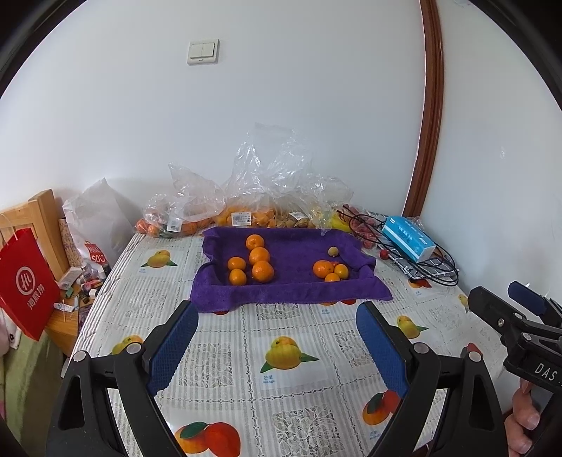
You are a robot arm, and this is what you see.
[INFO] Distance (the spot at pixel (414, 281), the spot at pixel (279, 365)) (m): 0.387
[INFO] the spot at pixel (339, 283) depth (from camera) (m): 0.384
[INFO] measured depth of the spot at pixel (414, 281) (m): 0.448
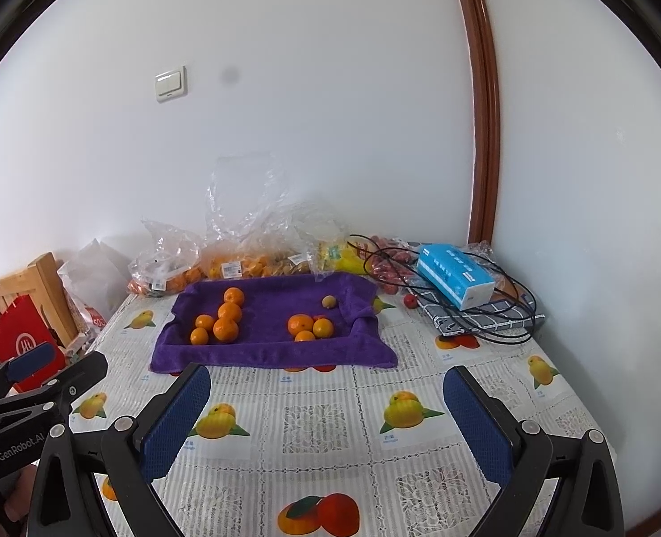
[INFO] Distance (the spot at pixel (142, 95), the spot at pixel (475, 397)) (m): 0.851
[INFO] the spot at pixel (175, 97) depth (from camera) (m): 0.512
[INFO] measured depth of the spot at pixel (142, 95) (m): 0.490
